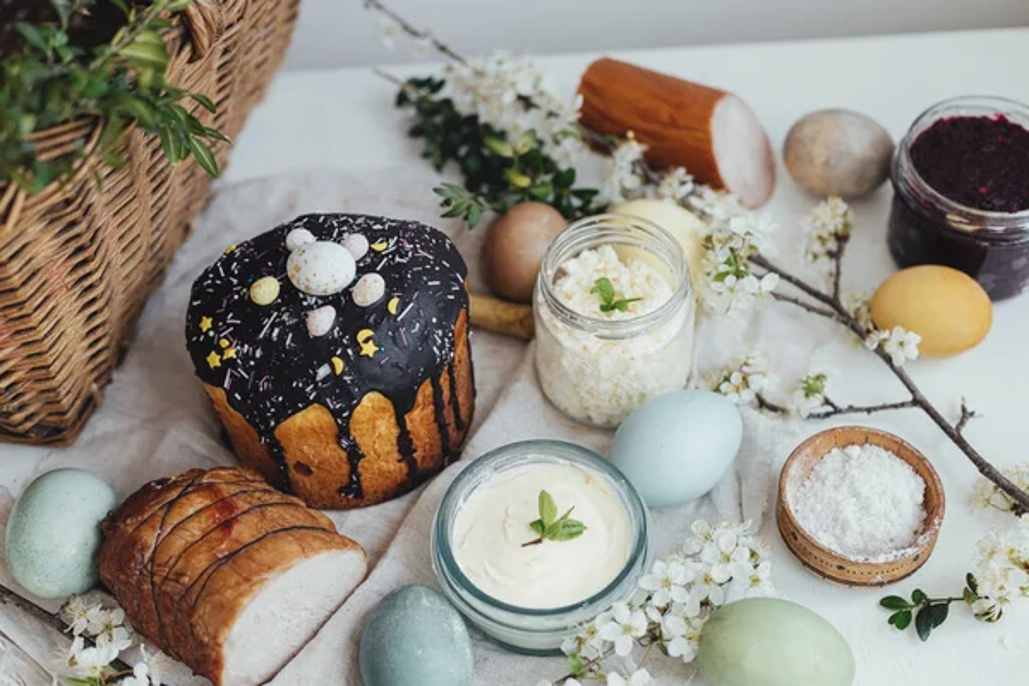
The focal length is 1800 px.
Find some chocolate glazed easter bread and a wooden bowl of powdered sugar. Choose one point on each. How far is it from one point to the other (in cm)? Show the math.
Chocolate glazed easter bread: pixel (336, 355), depth ≈ 75.7 cm
Wooden bowl of powdered sugar: pixel (860, 506), depth ≈ 76.2 cm
Offset across the image ≈ 23.1 cm
Depth offset = 76.2 - 75.7 = 0.5 cm
Distance = √(offset across the image² + depth offset²) = √(23.1² + 0.5²) = 23.1 cm
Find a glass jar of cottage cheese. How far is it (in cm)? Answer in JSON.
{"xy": [613, 318], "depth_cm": 79.7}
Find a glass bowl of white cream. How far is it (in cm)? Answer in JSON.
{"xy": [529, 565], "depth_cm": 74.0}
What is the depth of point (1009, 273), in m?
0.840
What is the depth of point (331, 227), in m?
0.800
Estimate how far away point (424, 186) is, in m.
0.932
